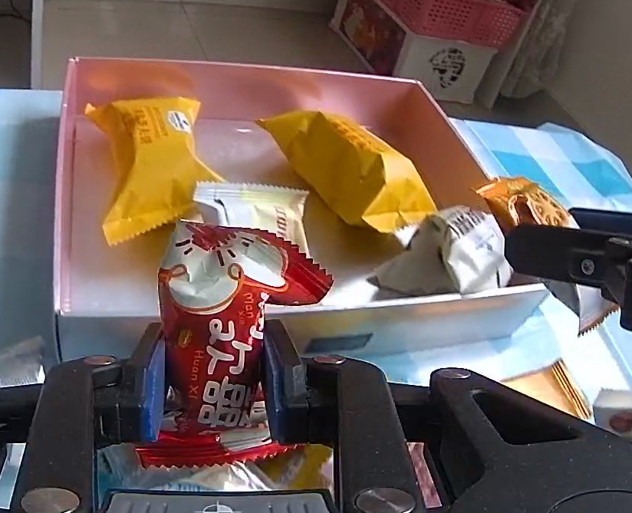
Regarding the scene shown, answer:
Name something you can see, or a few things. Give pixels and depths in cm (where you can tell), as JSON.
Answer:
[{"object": "white packet", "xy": [449, 254], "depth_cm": 28.9}, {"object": "cream packet", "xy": [265, 208], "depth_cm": 28.9}, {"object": "red snack packet", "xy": [219, 343], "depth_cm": 12.9}, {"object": "pink box", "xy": [296, 320]}, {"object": "gold packet", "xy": [557, 385], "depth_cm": 30.6}]

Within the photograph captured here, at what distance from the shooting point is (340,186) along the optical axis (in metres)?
0.330

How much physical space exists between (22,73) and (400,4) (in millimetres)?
750

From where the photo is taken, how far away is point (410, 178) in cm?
32.7

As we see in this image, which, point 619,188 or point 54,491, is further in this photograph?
point 619,188

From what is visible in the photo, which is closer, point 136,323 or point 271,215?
point 136,323

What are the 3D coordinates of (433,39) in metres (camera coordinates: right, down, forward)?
(0.251, -0.432, 1.095)

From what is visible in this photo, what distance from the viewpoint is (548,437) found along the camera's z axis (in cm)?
8.2

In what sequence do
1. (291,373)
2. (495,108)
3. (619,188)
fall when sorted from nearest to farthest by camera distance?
(291,373) → (619,188) → (495,108)

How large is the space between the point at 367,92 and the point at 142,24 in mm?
883

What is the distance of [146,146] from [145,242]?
5.2 centimetres

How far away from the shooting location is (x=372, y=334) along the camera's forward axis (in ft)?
0.888

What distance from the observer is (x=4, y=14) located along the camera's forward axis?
3.191 ft

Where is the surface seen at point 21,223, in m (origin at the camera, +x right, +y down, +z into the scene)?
(-0.156, -0.015, 0.276)

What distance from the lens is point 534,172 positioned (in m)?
0.480

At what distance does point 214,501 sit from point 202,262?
79 mm

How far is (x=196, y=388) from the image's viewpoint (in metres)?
0.127

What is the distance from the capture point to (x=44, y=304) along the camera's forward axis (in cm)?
25.1
